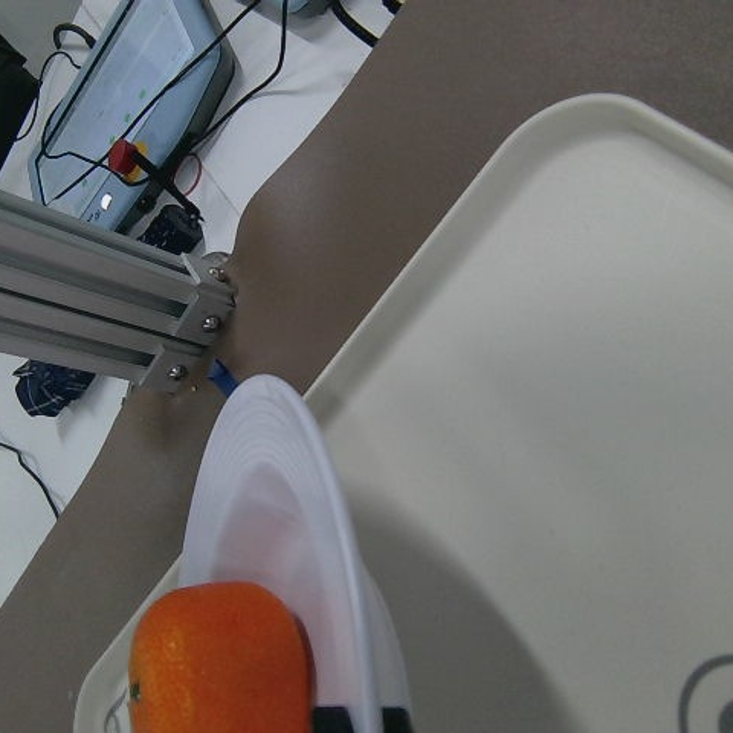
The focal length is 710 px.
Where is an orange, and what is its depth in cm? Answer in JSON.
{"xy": [220, 658], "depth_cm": 17.7}
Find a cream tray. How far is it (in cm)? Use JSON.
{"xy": [574, 384], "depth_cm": 22.2}
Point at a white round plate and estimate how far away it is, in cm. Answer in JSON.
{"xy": [315, 521], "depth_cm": 18.0}
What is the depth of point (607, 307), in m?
0.220
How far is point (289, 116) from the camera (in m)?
0.541
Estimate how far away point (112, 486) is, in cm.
40.6
